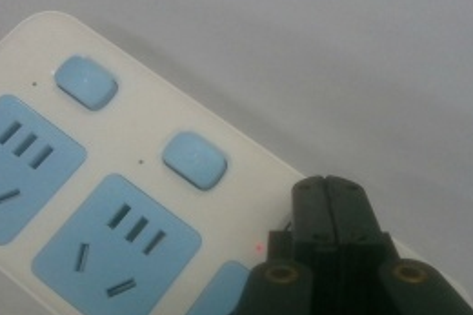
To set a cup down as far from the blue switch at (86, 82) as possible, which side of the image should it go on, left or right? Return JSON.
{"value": "right"}
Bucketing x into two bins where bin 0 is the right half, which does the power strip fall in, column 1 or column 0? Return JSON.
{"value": "column 1"}
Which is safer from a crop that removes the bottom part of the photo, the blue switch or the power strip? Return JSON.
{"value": "the blue switch"}
